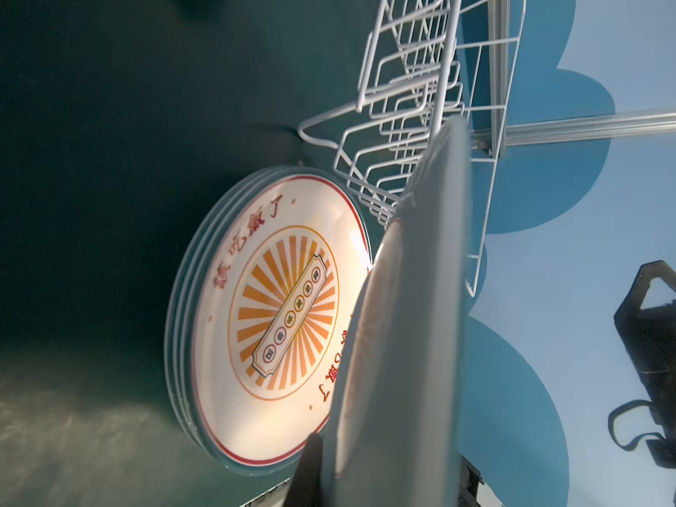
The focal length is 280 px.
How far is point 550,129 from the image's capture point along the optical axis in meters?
0.765

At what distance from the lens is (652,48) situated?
1.834 feet

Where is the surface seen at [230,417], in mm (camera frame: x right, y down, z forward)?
(-62, 89, 156)

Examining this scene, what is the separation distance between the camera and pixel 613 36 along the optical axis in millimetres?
556

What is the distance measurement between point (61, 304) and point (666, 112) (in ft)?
3.414

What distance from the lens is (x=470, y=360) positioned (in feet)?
2.406

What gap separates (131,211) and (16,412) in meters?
0.084

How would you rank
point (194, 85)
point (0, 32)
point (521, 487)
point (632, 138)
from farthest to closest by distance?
point (632, 138), point (521, 487), point (194, 85), point (0, 32)

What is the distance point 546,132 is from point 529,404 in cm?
64.4

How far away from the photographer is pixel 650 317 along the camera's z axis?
26.7 cm

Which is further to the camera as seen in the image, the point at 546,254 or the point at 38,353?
the point at 546,254

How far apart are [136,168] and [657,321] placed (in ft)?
1.401

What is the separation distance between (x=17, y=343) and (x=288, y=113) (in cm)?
18.5

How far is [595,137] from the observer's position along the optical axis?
731mm

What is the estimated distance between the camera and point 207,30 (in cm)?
15.7

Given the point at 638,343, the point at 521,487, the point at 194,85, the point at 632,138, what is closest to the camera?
the point at 194,85

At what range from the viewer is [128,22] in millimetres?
129

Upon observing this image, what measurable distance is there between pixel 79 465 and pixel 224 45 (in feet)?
0.673

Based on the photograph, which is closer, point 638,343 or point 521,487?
point 638,343

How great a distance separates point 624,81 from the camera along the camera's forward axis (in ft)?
2.064

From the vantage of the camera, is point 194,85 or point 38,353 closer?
point 38,353

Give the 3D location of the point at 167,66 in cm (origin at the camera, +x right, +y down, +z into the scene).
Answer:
(-8.0, -8.1, 14.3)

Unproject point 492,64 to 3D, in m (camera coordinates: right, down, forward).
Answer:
(0.302, -0.341, 0.594)
